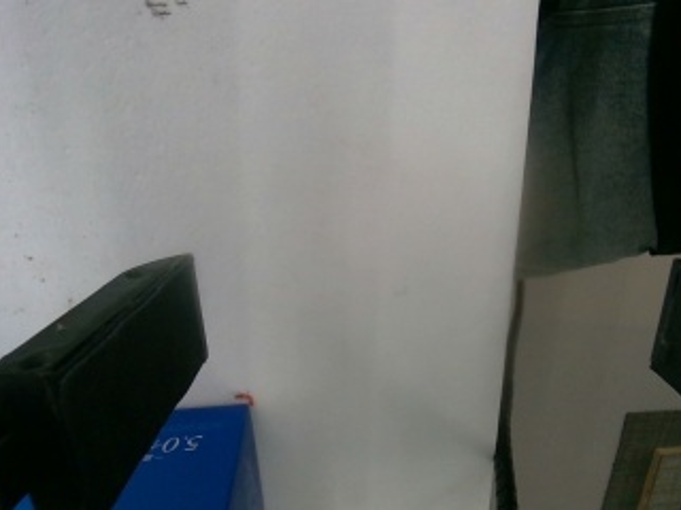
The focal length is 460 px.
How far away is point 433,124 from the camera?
0.696ft

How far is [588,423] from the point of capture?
3.476ft

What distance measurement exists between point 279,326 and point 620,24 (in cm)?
30.9

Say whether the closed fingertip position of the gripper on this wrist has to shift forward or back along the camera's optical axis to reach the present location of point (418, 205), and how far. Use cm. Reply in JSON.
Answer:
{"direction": "forward", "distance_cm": 11.2}

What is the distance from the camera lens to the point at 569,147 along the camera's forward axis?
0.365m

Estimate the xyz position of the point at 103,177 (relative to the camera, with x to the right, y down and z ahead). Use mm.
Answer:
(-103, -34, 212)

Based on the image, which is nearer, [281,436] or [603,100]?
[281,436]

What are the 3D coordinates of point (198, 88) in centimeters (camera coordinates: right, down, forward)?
(-6.0, -7.1, 20.3)

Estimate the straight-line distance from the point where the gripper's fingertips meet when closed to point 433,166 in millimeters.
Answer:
120

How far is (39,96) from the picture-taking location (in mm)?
200

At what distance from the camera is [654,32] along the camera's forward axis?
295mm

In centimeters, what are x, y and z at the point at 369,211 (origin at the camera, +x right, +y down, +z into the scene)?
(1.4, -2.1, 22.3)

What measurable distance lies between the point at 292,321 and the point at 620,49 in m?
0.298

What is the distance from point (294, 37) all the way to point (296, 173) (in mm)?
58

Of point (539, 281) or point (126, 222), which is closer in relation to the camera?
point (126, 222)

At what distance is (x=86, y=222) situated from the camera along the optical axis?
0.218 metres

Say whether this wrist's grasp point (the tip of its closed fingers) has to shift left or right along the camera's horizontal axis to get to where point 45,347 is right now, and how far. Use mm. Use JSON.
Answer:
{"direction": "left", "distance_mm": 58}

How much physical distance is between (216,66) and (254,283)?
0.099m

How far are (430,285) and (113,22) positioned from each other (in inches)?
7.15

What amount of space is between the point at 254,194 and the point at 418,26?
10.4cm

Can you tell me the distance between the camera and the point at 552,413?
1.039 meters

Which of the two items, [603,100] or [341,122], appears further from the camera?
[603,100]

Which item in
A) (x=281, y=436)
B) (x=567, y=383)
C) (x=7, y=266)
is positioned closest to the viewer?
(x=7, y=266)

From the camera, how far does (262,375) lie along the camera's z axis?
0.248 metres

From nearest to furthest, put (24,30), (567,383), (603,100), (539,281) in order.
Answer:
(24,30)
(603,100)
(539,281)
(567,383)

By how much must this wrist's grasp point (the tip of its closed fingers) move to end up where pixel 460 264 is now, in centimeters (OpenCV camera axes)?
(4.3, -0.3, 12.3)

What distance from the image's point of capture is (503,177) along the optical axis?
8.74 inches
